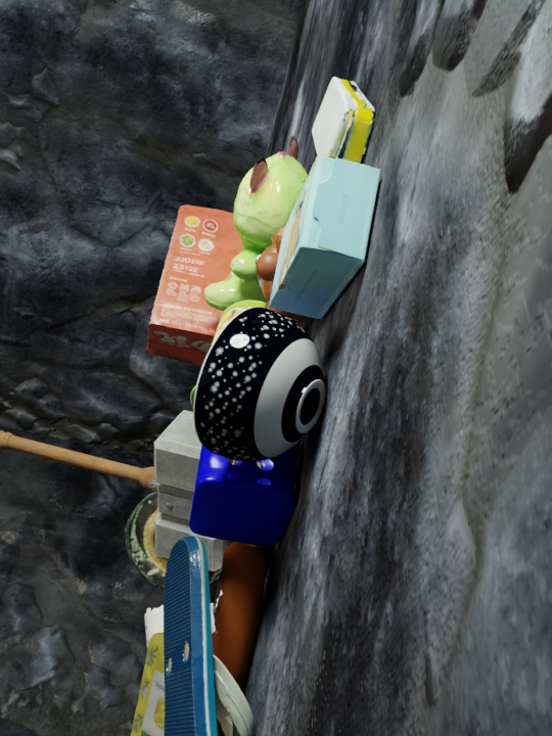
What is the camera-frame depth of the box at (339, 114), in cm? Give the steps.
Edge pixels: (353, 81), (334, 158)
Real size across the view ≈ 7.4 cm
Size in pixels = sqrt((353 - 334)^2 + (158 - 81)^2) = 79 px
Focal length ≈ 940 px
Distance = focal length * real size / size in pixels = 940 * 7.4 / 79 = 88.1 cm
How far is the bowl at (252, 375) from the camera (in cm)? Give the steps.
Edge pixels: (260, 307), (260, 460)
Real size across the view ≈ 11.7 cm
Size in pixels = 460 - 307 = 153 px
Distance = focal length * real size / size in pixels = 940 * 11.7 / 153 = 71.9 cm
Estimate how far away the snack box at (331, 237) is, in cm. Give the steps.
Edge pixels: (342, 159), (309, 318)
Real size across the view ≈ 13.1 cm
Size in pixels = sqrt((342 - 309)^2 + (318 - 159)^2) = 162 px
Distance = focal length * real size / size in pixels = 940 * 13.1 / 162 = 76.0 cm
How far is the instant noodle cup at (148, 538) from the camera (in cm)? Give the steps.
Edge pixels: (127, 519), (217, 585)
Real size across the view ≈ 14.4 cm
Size in pixels = sqrt((217 - 127)^2 + (585 - 519)^2) = 112 px
Distance = focal length * real size / size in pixels = 940 * 14.4 / 112 = 120.9 cm
